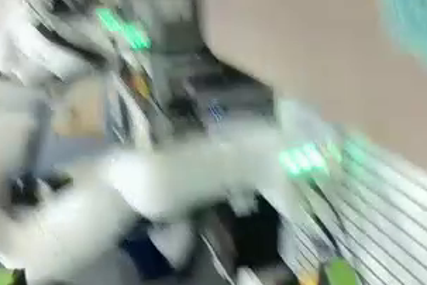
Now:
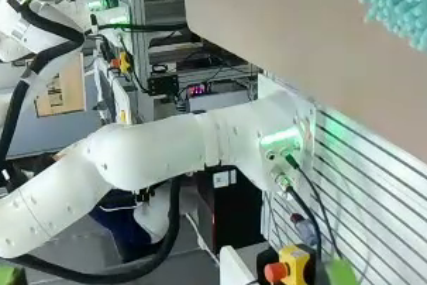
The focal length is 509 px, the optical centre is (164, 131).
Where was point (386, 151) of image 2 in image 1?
[408, 178]
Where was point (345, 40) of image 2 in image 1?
[371, 67]
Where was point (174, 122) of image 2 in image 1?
[194, 146]
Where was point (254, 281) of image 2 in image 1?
out of view
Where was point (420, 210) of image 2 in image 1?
out of view
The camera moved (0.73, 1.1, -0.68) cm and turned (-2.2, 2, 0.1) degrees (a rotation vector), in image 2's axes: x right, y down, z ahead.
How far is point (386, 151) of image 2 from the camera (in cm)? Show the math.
Match in image 1: (408, 178)
Lens distortion: too large to triangulate
Depth by eye ~ 71.8 cm
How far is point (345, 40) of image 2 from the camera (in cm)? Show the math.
Match in image 1: (371, 67)
Lens distortion: too large to triangulate
Depth by eye ~ 54.4 cm
